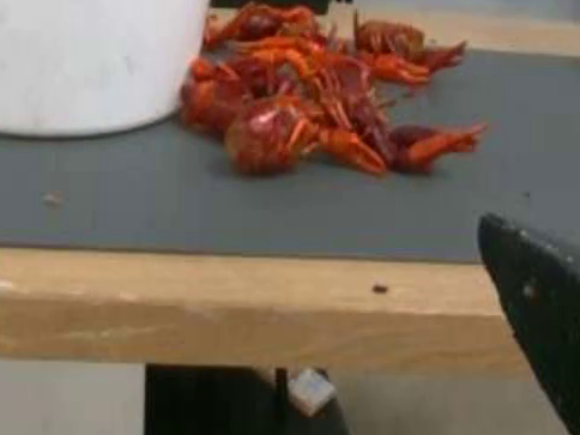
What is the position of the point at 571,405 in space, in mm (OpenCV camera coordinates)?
(44, 22, 101)

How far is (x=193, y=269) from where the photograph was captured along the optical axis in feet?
0.74

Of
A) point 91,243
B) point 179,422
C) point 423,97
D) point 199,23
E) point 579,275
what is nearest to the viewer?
point 579,275

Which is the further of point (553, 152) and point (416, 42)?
point (416, 42)

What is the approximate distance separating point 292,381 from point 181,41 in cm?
103.3

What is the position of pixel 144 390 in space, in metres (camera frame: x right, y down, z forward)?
(-0.264, 0.235, 1.031)

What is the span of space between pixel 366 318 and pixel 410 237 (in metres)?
0.06

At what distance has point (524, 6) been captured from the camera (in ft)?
10.64

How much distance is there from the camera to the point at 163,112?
34.4cm

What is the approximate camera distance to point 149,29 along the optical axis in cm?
30.8

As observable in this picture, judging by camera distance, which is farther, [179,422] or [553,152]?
[179,422]

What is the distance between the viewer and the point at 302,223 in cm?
27.0

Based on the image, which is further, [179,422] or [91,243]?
[179,422]

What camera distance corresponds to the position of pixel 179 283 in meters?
0.22

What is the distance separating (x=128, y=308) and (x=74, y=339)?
0.02 meters

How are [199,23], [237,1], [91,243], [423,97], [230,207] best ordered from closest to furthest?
[91,243] < [230,207] < [199,23] < [423,97] < [237,1]

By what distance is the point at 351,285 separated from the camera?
236mm

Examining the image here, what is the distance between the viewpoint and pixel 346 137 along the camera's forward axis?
0.33m

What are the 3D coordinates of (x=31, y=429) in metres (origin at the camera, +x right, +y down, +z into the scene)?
(-0.473, 0.295, 1.008)

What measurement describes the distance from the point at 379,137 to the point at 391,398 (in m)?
1.24

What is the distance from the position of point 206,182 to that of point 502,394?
147.7 centimetres

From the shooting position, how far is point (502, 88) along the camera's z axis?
0.54 meters

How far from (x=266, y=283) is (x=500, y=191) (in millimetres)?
164
